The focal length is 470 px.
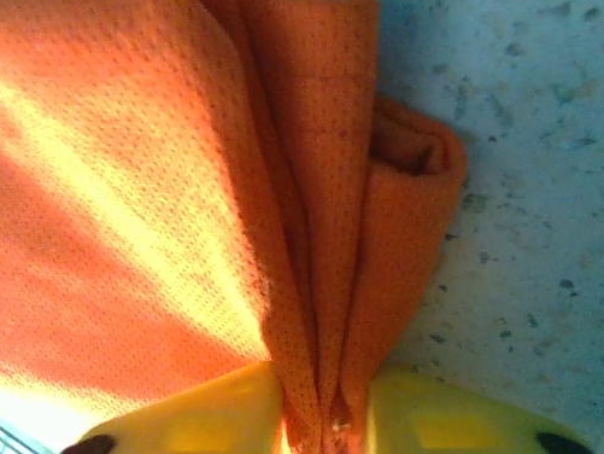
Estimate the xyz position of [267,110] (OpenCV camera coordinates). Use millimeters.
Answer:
(-5, -15, 61)

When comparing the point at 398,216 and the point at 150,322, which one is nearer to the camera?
the point at 398,216

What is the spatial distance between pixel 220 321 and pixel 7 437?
30.8 centimetres

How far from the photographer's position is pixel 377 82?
67 mm

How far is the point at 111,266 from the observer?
3.53 inches

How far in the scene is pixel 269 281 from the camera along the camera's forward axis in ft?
0.224

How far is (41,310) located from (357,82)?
8.7cm

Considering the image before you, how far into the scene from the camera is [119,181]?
71mm

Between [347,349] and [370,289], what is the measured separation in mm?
12

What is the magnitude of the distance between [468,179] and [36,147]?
0.226 feet

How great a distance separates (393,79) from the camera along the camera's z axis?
6.5cm

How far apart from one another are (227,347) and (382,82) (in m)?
0.055

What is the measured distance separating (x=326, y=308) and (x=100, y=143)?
0.040 m

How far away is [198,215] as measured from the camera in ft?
0.224

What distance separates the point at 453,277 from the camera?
0.245 ft

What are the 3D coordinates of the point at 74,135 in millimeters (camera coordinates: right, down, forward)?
(-33, -13, 68)

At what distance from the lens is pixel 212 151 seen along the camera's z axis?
0.193 ft

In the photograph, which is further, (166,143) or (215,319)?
(215,319)

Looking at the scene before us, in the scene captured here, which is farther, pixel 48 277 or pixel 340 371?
pixel 48 277

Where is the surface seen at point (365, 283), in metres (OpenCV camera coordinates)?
(0.009, 0.008, 0.070)

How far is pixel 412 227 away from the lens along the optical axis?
2.53 inches
